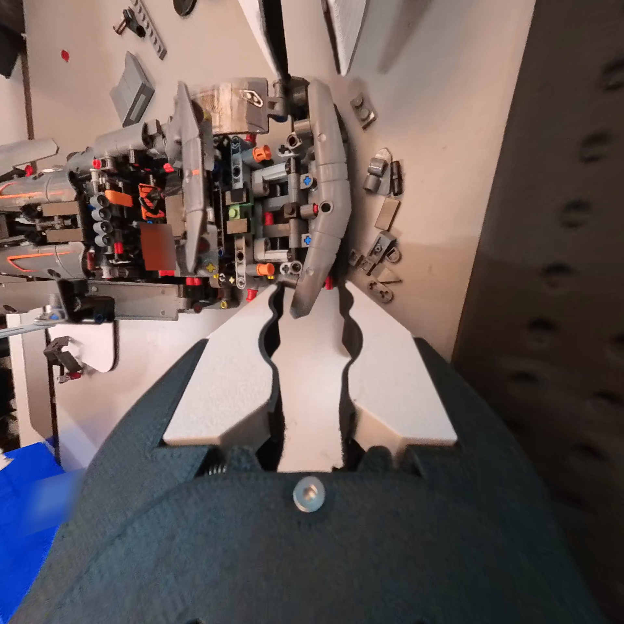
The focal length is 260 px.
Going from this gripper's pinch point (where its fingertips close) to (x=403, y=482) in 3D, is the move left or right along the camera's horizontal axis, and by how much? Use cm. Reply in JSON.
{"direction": "right", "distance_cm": 1.8}

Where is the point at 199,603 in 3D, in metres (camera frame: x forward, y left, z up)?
(0.038, 0.016, -0.042)

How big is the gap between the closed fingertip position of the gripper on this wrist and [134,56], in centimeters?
25.5

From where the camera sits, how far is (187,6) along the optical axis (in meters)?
0.187

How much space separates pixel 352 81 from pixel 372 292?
0.116 metres

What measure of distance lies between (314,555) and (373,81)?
0.190 m

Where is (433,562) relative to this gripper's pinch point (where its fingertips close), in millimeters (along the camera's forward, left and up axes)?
(-110, -19, -55)

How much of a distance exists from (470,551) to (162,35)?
334 mm

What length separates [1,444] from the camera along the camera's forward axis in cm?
132.4

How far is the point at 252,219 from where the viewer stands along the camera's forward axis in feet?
0.498

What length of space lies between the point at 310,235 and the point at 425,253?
61 mm

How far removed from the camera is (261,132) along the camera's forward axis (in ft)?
0.433

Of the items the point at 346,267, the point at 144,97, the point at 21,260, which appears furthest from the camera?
the point at 144,97

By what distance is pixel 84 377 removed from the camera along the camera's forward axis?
34.3 centimetres

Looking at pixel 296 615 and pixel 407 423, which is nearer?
pixel 296 615

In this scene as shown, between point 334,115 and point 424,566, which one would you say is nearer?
point 424,566

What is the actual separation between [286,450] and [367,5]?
0.801 ft

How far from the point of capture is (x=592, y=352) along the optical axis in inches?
3.75

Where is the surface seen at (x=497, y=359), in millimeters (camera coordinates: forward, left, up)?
(111, -78, -20)

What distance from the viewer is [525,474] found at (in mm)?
56

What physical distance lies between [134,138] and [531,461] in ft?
0.877

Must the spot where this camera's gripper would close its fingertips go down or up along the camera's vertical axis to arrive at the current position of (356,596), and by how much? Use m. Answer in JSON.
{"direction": "down", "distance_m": 0.057}

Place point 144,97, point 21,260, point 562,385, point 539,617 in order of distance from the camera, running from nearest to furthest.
point 539,617
point 562,385
point 21,260
point 144,97

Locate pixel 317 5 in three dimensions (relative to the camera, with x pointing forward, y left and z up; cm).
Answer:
(14.7, -0.3, 17.2)

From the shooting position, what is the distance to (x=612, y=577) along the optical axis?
99mm

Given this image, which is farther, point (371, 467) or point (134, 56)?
point (134, 56)

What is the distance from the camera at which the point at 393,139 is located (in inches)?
5.40
